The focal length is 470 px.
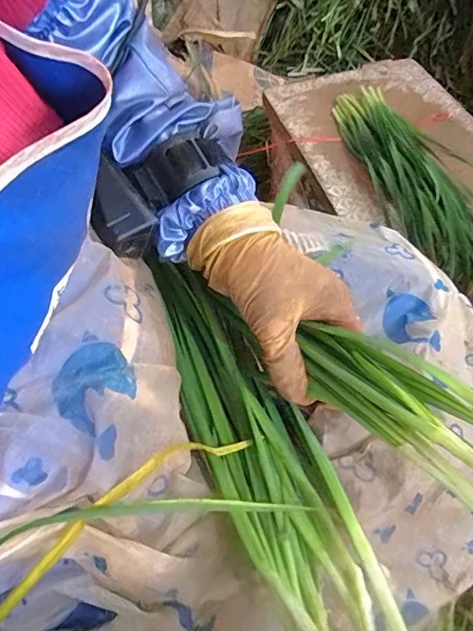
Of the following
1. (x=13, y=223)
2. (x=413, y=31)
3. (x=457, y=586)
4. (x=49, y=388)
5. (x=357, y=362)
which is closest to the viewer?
(x=13, y=223)

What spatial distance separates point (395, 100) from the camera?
83.2 cm

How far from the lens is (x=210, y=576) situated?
0.29 metres

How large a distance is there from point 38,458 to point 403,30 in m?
1.29

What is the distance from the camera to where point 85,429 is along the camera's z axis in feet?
0.79

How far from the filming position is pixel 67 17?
267mm

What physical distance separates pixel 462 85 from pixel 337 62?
1.085ft

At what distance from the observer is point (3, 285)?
0.20 m

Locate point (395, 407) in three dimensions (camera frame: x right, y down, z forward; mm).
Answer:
(86, 49, 257)

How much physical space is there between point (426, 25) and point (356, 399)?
1188 mm

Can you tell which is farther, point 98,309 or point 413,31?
point 413,31

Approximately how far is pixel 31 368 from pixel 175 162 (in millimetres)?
148

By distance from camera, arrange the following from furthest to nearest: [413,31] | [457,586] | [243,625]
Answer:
[413,31]
[457,586]
[243,625]

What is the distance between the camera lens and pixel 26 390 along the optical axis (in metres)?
0.23

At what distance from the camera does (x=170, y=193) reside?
0.975 feet

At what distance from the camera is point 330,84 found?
83.6 cm

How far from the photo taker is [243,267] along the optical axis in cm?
28.1

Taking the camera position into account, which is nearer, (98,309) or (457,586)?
(98,309)

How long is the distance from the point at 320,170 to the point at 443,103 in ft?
0.91

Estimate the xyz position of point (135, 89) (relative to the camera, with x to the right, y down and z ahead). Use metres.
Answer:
(-0.066, -0.148, 0.297)

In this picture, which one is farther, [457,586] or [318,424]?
[457,586]

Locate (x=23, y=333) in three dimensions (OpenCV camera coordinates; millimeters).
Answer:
(-95, 8, 212)

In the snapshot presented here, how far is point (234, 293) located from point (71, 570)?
0.18 m
